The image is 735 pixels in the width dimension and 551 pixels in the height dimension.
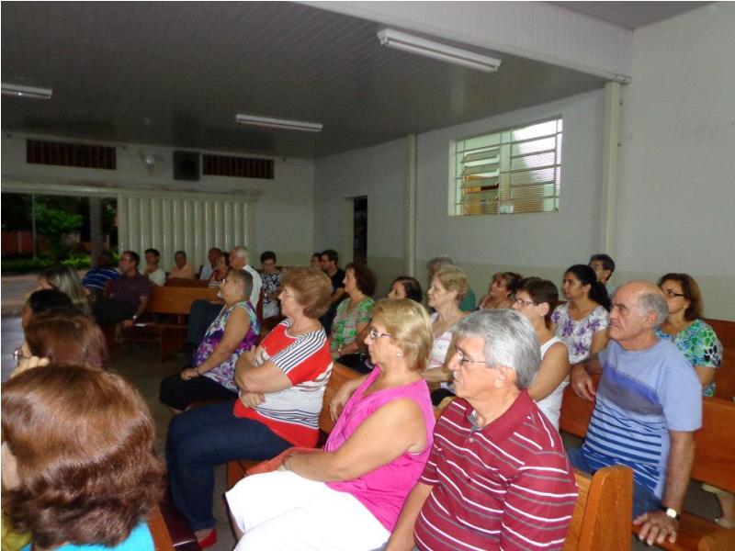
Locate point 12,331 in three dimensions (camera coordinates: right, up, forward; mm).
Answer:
(-5040, -789, 7684)

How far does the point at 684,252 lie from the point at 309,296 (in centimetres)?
425

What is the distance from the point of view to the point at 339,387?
2721 millimetres

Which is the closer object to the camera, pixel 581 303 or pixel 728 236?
pixel 581 303

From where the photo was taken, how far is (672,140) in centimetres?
526

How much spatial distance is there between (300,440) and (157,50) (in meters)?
4.23

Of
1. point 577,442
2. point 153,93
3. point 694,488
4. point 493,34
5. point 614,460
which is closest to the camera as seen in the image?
point 614,460

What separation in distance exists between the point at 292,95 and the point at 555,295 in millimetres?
4861

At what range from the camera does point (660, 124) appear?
5.36m

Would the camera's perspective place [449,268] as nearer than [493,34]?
Yes

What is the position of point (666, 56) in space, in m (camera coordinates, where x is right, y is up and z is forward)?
(2.90, 2.13, 5.25)

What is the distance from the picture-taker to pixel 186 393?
3227 mm

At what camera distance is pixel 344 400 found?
8.15ft

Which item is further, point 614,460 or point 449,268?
point 449,268

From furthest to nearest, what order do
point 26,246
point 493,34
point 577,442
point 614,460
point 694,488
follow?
point 26,246
point 493,34
point 577,442
point 694,488
point 614,460

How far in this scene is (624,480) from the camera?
1514mm

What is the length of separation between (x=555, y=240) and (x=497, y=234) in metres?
0.95

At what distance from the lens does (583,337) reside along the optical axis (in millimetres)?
3520

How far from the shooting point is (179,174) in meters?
10.2

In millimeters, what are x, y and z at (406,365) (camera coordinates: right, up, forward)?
(138, -316, 1911)

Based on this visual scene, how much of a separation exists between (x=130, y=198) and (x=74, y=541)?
9.89 metres

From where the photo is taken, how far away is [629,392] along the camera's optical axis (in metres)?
2.07

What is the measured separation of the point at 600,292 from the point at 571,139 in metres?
3.23
